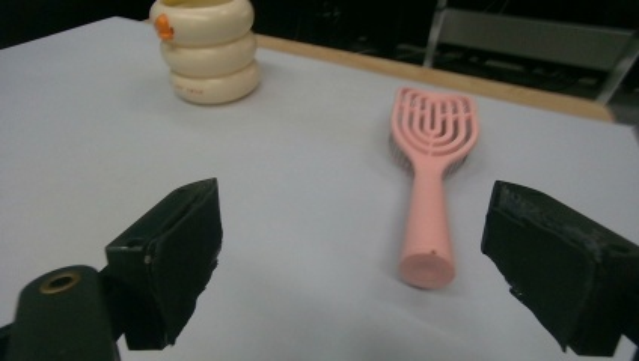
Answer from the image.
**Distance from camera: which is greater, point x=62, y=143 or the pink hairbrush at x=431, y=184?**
point x=62, y=143

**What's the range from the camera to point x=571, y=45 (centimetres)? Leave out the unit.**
136.1

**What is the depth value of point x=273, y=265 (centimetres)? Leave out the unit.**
21.3

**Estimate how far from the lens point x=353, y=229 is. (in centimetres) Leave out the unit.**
23.5

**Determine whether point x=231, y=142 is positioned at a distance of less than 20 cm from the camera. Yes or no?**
no

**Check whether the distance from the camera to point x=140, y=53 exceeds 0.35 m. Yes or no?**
yes

